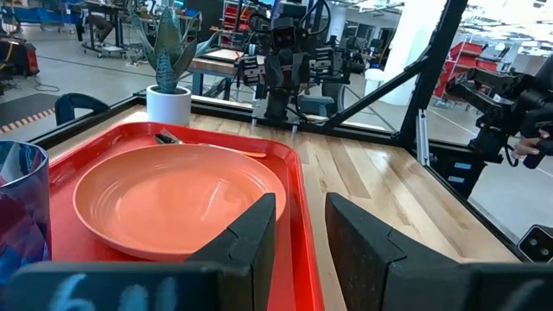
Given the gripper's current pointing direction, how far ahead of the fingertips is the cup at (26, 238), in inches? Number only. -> 3.0
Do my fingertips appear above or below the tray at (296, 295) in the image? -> above
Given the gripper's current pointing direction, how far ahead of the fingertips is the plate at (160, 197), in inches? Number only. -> 9.6
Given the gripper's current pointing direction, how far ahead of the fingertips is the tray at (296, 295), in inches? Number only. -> 4.4
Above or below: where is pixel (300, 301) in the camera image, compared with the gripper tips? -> below
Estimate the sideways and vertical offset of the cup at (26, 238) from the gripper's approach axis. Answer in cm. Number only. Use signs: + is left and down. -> (+19.7, +7.1)
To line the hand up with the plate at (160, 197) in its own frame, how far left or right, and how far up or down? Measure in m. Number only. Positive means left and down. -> (+0.173, +0.125)
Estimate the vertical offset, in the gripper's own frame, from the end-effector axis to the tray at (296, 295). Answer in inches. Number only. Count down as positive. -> +6.3
